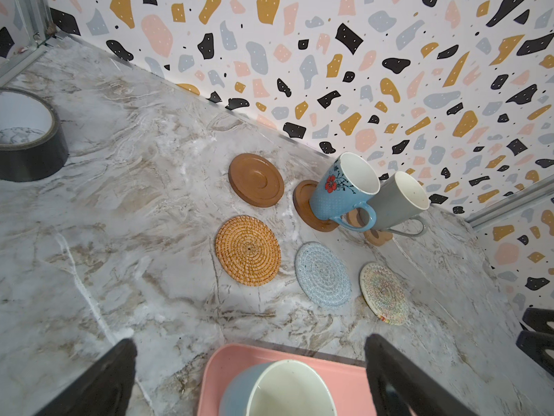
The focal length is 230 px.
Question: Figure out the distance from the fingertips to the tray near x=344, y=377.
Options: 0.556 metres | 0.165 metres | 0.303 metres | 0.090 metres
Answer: 0.303 metres

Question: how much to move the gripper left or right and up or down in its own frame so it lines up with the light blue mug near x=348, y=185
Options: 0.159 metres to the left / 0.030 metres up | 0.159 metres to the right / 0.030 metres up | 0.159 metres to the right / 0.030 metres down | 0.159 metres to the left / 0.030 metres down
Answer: 0.159 metres to the right / 0.030 metres down

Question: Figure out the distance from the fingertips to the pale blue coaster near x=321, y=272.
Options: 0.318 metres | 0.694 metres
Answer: 0.318 metres

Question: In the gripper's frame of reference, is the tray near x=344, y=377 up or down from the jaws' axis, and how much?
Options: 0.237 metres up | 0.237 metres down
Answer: 0.237 metres down

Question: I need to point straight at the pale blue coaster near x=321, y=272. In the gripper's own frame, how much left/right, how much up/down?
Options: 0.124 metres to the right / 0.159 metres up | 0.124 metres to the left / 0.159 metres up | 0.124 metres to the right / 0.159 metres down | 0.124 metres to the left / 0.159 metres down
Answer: 0.124 metres to the right / 0.159 metres down

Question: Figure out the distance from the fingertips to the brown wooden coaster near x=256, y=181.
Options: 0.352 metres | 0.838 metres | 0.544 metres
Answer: 0.352 metres

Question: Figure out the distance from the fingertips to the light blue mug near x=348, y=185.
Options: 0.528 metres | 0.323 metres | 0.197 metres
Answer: 0.323 metres

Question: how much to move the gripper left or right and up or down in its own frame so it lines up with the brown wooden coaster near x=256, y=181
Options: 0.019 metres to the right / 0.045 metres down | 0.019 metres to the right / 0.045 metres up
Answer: 0.019 metres to the right / 0.045 metres down

